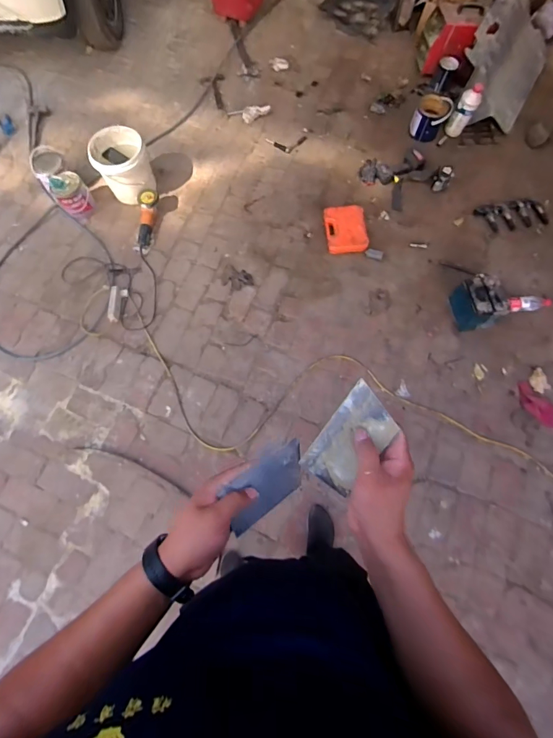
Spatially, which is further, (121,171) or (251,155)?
(251,155)

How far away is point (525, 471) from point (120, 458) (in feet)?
5.442

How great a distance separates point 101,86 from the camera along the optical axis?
6.958ft

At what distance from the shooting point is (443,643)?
0.390 meters

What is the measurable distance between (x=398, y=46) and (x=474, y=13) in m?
0.402

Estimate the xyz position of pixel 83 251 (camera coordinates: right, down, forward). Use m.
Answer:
(-0.932, -0.567, 1.799)

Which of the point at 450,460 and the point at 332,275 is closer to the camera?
the point at 450,460

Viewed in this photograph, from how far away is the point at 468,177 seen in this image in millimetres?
1806

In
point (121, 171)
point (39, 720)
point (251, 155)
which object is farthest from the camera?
point (251, 155)

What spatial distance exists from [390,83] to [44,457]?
2575mm

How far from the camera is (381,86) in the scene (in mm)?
2072

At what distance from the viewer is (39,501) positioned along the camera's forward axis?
1505 mm

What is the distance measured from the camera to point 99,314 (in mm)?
1711

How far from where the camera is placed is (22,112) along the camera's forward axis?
2.089 meters

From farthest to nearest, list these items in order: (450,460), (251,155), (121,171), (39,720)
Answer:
(251,155), (121,171), (450,460), (39,720)

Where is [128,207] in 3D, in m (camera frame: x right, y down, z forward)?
(-0.751, -0.817, 1.886)

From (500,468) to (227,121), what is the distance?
2176 millimetres

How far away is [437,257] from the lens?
5.763 ft

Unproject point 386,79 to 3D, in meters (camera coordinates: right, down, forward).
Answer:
(0.616, -1.622, 2.087)

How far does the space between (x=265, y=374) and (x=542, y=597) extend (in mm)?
1325

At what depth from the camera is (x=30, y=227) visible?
6.211 ft

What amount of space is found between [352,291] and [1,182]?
6.288 feet

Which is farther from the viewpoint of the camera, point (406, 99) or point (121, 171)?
point (406, 99)
